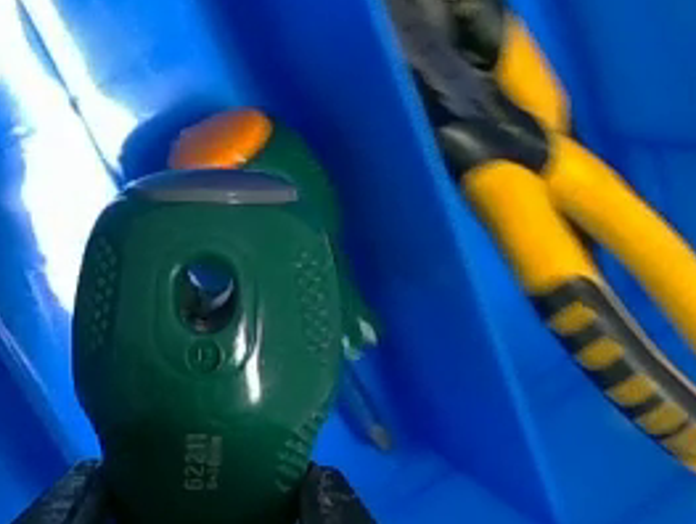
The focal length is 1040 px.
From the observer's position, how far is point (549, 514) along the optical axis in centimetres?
23.0

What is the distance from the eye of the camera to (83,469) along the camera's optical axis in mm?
135

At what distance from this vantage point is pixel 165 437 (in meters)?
0.121

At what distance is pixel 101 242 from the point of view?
0.124 meters

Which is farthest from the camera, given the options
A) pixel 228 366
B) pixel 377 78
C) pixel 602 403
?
pixel 602 403

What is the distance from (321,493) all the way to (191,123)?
0.123 metres

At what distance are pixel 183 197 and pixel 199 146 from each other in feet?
0.299

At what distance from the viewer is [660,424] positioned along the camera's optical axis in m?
0.224

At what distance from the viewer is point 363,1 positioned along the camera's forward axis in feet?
0.647

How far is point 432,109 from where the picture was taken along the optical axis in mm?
214

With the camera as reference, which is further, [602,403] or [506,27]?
[602,403]

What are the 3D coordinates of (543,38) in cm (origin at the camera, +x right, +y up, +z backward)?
(4.7, 5.4, -26.5)

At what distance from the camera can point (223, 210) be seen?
124 millimetres

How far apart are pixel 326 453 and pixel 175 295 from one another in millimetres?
146

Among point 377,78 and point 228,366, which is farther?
point 377,78

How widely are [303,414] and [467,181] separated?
10.2 centimetres

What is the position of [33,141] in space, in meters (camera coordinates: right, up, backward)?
(-0.066, 0.025, -0.214)

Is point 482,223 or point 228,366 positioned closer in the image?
point 228,366

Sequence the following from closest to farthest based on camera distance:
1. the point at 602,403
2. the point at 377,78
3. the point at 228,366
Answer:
the point at 228,366 < the point at 377,78 < the point at 602,403

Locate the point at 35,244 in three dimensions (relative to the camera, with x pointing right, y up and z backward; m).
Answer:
(-0.067, 0.004, -0.218)

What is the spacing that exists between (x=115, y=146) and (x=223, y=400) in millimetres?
115

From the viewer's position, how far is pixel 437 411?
0.252 meters

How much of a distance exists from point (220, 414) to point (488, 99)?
119 millimetres
